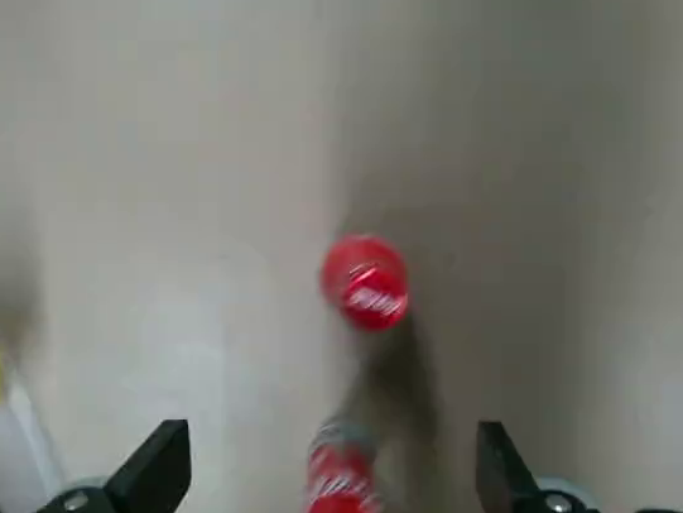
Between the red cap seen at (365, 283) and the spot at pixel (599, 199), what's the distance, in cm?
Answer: 27.9
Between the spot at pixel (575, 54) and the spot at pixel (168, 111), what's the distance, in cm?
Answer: 32.5
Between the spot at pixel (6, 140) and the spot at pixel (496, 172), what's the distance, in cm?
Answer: 38.4
